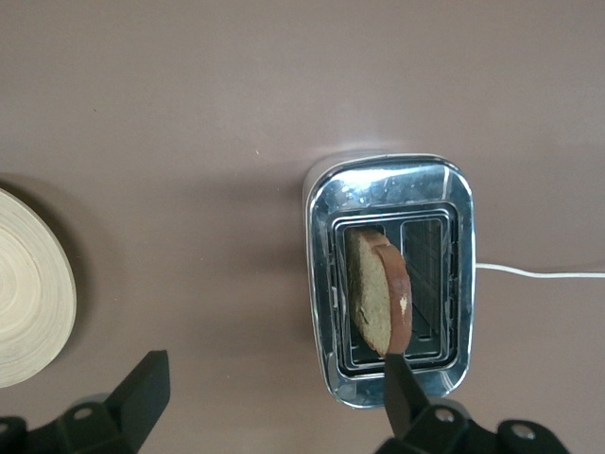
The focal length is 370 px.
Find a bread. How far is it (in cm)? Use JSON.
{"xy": [376, 274], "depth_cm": 30.6}
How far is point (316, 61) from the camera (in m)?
0.466
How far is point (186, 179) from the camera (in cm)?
49.3
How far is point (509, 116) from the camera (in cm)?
48.7
